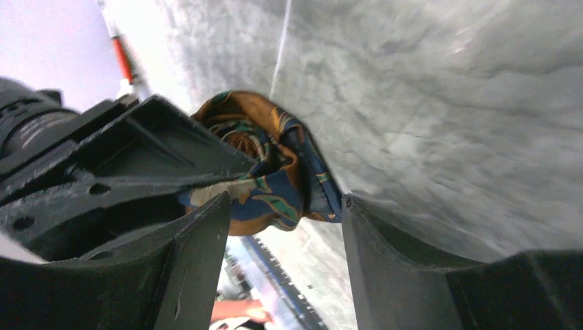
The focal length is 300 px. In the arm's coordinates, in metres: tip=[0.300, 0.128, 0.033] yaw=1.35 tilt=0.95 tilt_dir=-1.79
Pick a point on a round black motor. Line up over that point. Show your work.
Round black motor: pixel (33, 113)
Spot straight below the gripper: (316, 183)
Error right in the picture ≈ -0.135 m
Error up in the picture ≈ 0.010 m
Picture right, in the arm's axes = (cos(yaw), sin(yaw)) = (cos(1.35), sin(1.35)) = (0.219, 0.976)
Picture up, in the arm's axes = (-sin(yaw), cos(yaw)) = (-0.976, 0.219)
Move = error right × picture right + error up × picture up = -0.135 × (0.219, 0.976) + 0.010 × (-0.976, 0.219) = (-0.039, -0.130) m
Goal = tip + move = (0.300, 0.128) + (-0.039, -0.130) = (0.261, -0.002) m
Distance to move = √((-0.039)² + (-0.130)²) = 0.136 m
Already lined up (within 0.02 m)? 0.136 ≥ 0.02, so no
